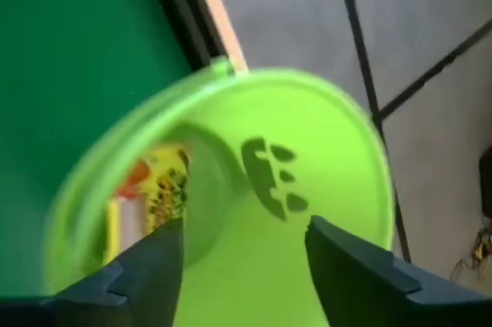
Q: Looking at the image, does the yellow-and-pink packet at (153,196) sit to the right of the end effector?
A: No
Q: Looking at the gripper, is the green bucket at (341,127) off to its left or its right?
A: Right
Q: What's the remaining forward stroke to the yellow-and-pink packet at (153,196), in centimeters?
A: Approximately 6 centimeters
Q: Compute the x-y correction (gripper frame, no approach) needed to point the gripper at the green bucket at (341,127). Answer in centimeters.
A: Right: 4 centimeters, up: 3 centimeters
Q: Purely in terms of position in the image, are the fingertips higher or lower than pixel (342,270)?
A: Higher
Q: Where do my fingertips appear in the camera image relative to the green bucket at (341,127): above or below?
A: Below
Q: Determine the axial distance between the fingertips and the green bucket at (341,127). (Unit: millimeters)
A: Approximately 37 millimeters
